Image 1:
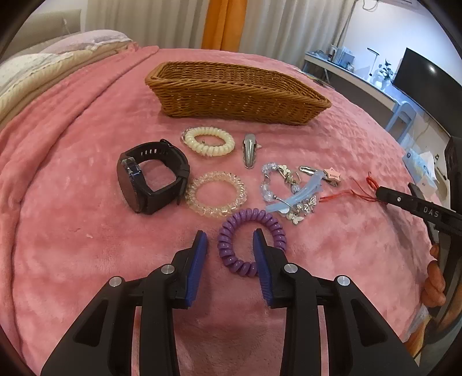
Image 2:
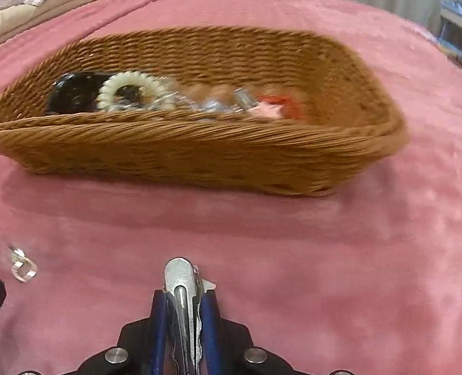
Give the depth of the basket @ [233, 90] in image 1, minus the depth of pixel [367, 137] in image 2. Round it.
0.07m.
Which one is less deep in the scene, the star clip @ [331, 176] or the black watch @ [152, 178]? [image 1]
The black watch.
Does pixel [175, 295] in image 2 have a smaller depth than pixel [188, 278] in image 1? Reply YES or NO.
NO.
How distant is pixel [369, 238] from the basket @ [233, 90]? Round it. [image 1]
About 0.23m.
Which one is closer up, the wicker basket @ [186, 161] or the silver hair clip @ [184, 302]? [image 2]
The silver hair clip.
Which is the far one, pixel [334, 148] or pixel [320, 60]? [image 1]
Pixel [320, 60].
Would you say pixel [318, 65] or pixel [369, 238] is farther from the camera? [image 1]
Pixel [318, 65].
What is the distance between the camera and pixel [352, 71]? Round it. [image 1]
About 1.43m.
